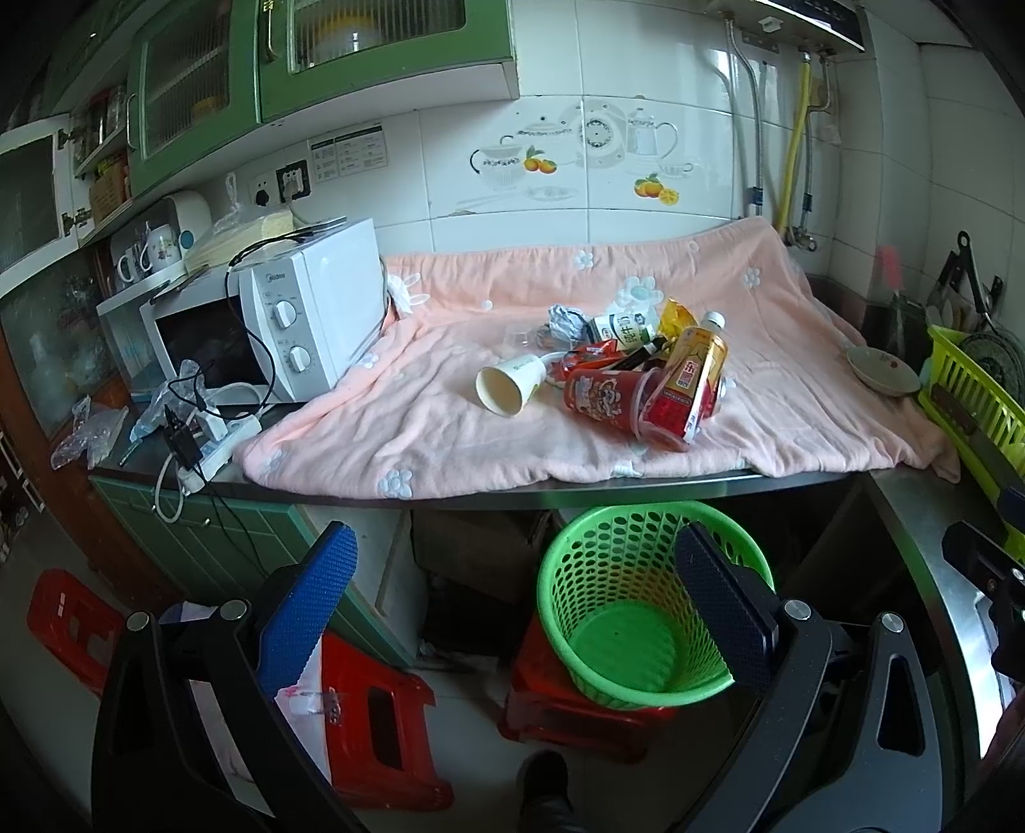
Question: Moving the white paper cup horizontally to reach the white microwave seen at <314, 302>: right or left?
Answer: left

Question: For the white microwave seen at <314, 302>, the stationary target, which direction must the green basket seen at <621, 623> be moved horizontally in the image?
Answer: left

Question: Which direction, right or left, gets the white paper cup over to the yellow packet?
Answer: right

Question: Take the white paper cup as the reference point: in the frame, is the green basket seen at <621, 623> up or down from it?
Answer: down

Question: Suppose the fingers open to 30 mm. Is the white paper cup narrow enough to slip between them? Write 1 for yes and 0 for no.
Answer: 0

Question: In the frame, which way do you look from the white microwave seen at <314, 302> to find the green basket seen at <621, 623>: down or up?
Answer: down

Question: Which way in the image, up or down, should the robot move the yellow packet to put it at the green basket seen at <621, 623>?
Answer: down

